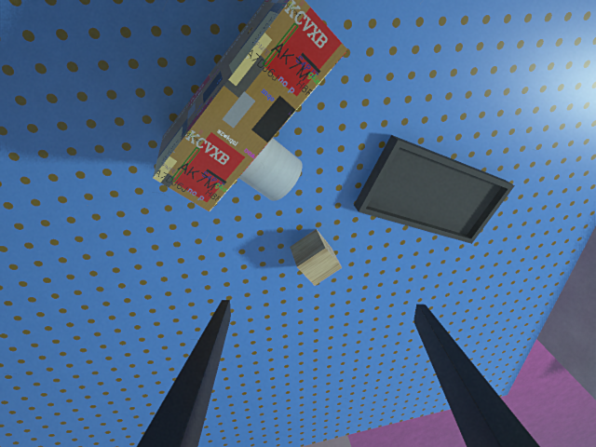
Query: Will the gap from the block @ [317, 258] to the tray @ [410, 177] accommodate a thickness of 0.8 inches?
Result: yes
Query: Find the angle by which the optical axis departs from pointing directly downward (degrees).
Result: around 35°
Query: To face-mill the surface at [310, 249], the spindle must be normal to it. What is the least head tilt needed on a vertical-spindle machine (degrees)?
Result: around 90°
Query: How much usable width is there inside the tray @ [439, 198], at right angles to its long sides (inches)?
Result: around 2.4 inches
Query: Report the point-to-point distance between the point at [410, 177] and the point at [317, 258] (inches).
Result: around 4.5 inches
